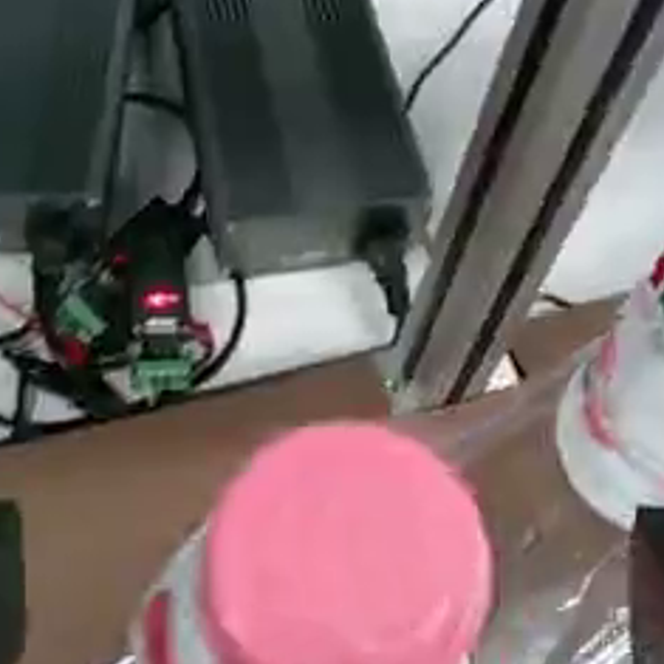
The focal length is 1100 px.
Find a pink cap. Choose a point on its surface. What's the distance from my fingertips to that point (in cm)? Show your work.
Where the fingertips would meet: at (334, 526), depth: about 15.6 cm
Pink cap: at (346, 586), depth: about 14.3 cm
Forward = object depth - fingertip depth = 14.3 - 15.6 = -1.3 cm
Right of the fingertips: about 0.2 cm
Down from the fingertips: about 0.4 cm
Straight-line distance = sqrt(forward^2 + right^2 + down^2) = sqrt((-1.3)^2 + 0.2^2 + 0.4^2) = 1.4 cm
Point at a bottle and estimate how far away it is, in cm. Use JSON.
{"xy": [303, 642], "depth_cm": 13.8}
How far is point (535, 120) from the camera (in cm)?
38.7
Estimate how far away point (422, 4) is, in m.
0.780
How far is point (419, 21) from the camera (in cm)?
77.0
